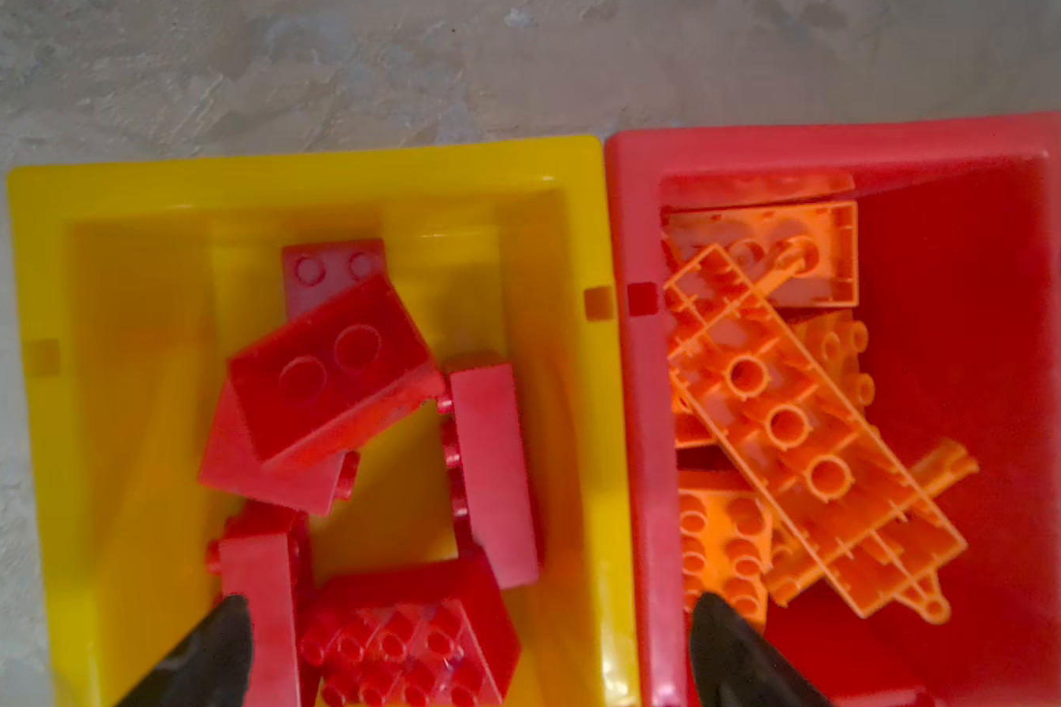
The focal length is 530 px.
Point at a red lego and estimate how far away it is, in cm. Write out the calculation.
Location: (412, 640)
Edges: (303, 659), (513, 626)
Size in the image = sqrt((513 - 303)^2 + (659 - 626)^2) = 213 px
True size ≈ 6.4 cm
Distance = focal length * true size / size in the image = 530 * 6.4 / 213 = 15.9 cm
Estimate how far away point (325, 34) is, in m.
0.182
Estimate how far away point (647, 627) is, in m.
0.117
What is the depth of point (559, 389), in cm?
12.8
